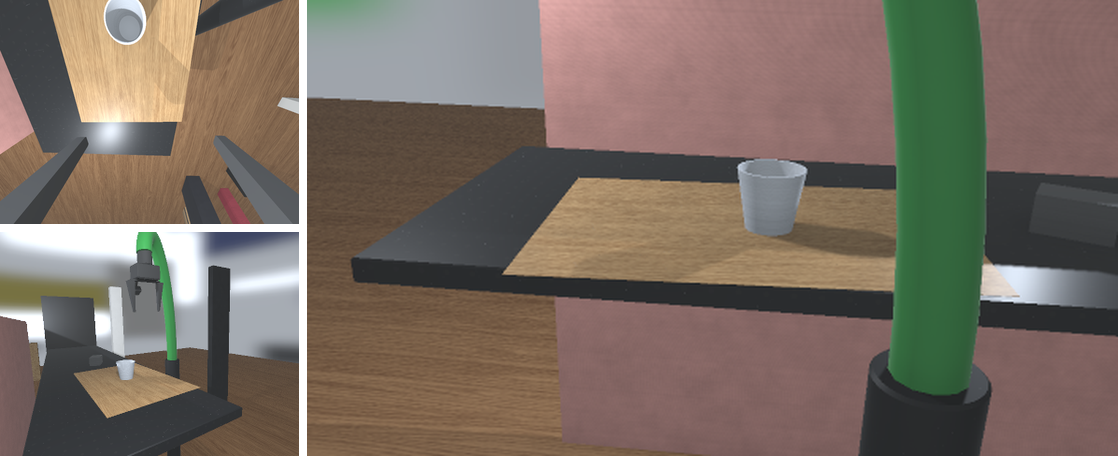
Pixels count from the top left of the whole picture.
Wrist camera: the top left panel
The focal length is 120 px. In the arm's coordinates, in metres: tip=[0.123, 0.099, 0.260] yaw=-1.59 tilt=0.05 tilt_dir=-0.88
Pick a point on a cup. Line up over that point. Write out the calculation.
Cup: at (125, 20)
Where the gripper would land: (146, 79)
Gap right in the picture ≈ -0.049 m
Gap up in the picture ≈ 0.146 m
Picture right, in the arm's axes = (cos(yaw), sin(yaw)) = (cos(-1.59), sin(-1.59)) = (-0.019, -1.000)
Picture up, in the arm's axes = (-sin(yaw), cos(yaw)) = (1.000, -0.019)
Move = gap right × picture right + gap up × picture up = -0.049 × (-0.019, -1.000) + 0.146 × (1.000, -0.019) = (0.147, 0.046) m
Goal = tip + move = (0.123, 0.099) + (0.147, 0.046) = (0.270, 0.145) m
Length of the move = √(0.147² + 0.046²) = 0.154 m
Already lined up (within 0.02 m)? 0.154 ≥ 0.02, so no
